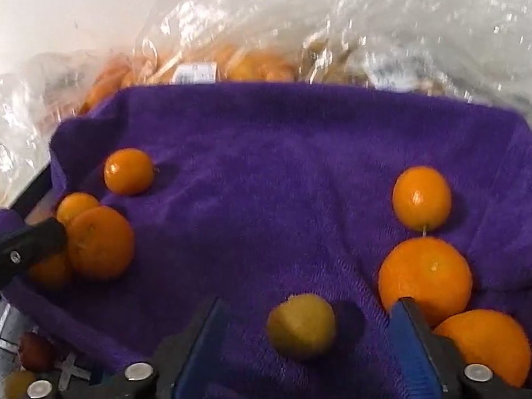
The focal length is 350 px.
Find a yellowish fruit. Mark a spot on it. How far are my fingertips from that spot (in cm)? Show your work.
Where the fingertips would meet: pixel (311, 310), depth: about 12.9 cm
Yellowish fruit: pixel (302, 326), depth: about 12.7 cm
Ahead = object depth - fingertip depth = 12.7 - 12.9 = -0.2 cm
Right of the fingertips: about -0.3 cm
Down from the fingertips: about 0.6 cm
Total distance = sqrt(ahead^2 + right^2 + down^2) = sqrt((-0.2)^2 + (-0.3)^2 + 0.6^2) = 0.7 cm
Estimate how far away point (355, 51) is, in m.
0.256
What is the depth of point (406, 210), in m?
0.170
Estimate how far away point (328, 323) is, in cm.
13.1
